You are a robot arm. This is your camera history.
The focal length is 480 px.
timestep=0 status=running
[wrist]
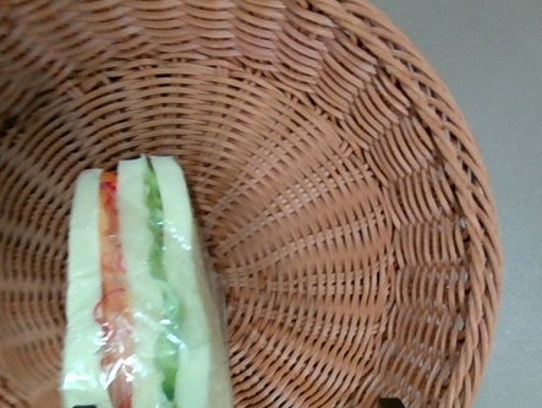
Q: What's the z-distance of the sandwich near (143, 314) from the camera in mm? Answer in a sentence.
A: Relative to the camera, the sandwich near (143, 314) sits at a depth of 161 mm.
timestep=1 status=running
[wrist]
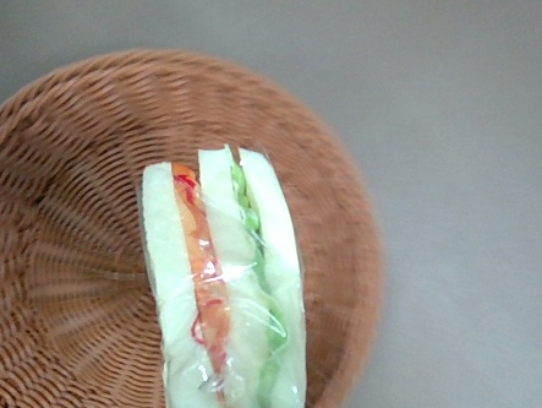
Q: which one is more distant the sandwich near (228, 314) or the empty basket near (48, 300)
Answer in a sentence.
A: Between the empty basket near (48, 300) and the sandwich near (228, 314), the one that lies farther from the camera is the empty basket.
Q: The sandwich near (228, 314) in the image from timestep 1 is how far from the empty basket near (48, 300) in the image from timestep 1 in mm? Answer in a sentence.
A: The distance from the empty basket near (48, 300) in the image from timestep 1 to the sandwich near (228, 314) in the image from timestep 1 is 269 mm.
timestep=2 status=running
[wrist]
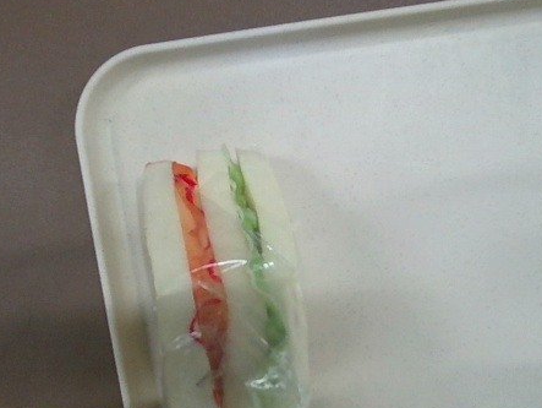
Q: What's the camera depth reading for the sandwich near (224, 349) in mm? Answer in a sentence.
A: Looking through the camera, the sandwich near (224, 349) is about 129 mm away.
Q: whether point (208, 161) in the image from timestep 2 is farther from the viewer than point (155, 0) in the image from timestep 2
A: No.
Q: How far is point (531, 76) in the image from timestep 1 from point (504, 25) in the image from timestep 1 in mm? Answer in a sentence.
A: Going straight from point (531, 76) in the image from timestep 1 to point (504, 25) in the image from timestep 1 covers 44 mm.
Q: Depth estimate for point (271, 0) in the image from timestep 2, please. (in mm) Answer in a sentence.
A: Point (271, 0) in the image from timestep 2 has a depth from the camera of 215 mm.
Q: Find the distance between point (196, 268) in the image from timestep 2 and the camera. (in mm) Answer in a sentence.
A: The camera sees point (196, 268) in the image from timestep 2 at a depth of 142 mm.
